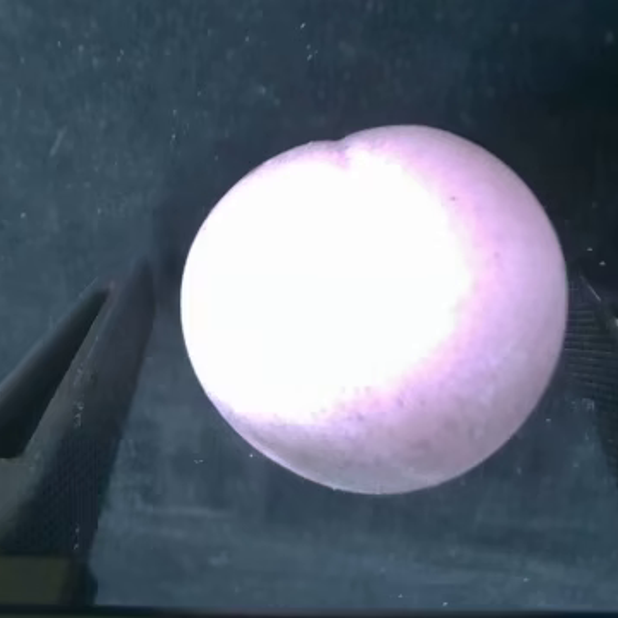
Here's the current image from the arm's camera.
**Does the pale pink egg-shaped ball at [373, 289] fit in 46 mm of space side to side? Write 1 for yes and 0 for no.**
0

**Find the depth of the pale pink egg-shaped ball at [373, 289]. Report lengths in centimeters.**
7.9

